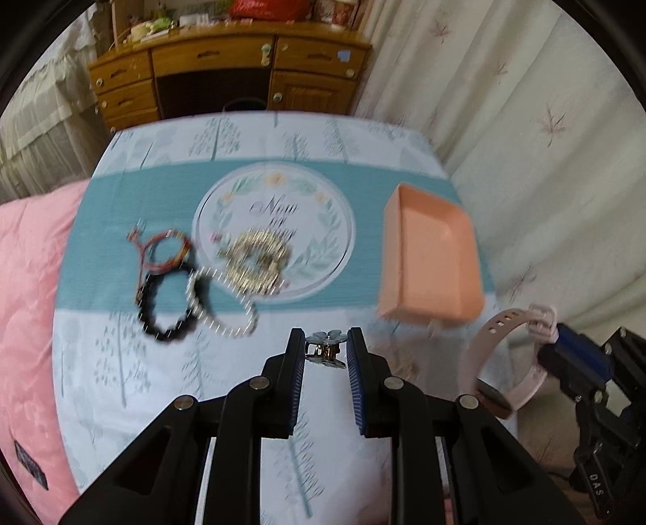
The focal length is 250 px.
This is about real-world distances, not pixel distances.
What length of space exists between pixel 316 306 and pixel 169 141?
36.9 centimetres

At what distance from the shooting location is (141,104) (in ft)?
2.209

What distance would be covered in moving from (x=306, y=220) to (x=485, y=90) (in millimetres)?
457

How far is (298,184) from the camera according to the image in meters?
0.332

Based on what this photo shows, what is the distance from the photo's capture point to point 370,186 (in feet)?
1.179

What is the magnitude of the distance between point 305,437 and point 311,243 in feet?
0.725

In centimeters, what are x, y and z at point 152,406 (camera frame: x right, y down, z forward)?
(-17.9, 14.0, 18.9)

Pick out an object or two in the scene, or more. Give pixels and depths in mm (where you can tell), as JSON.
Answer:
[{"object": "pearl bracelet", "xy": [226, 323]}, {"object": "red string bracelet", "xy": [168, 253]}, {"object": "small flower hair clip", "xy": [325, 349], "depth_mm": 128}, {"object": "cloth", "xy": [121, 364], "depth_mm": 196}, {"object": "black bead bracelet", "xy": [162, 323]}]

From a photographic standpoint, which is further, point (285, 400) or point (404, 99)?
point (404, 99)

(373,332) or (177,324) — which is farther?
(373,332)

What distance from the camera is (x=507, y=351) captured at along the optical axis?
299 mm

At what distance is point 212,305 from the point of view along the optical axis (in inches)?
9.70

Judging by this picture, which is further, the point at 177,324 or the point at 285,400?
the point at 177,324

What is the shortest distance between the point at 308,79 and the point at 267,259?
0.880 meters

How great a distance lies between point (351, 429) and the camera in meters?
0.225

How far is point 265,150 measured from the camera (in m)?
0.348

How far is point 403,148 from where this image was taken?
0.425 metres

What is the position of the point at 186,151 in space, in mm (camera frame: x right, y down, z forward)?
(-216, -195, 320)
